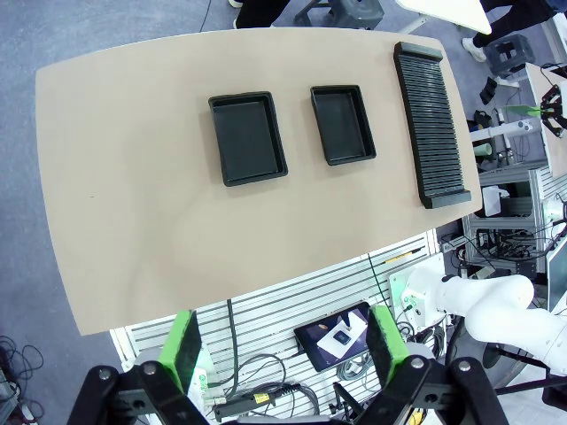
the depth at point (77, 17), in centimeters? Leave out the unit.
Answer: 120.7
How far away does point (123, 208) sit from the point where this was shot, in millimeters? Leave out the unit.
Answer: 584
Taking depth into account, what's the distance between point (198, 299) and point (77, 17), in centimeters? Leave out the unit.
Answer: 165.5
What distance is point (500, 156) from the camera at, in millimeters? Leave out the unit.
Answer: 2244
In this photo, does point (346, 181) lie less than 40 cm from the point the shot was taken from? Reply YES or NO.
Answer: NO
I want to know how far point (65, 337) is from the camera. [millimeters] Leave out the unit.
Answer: 1241
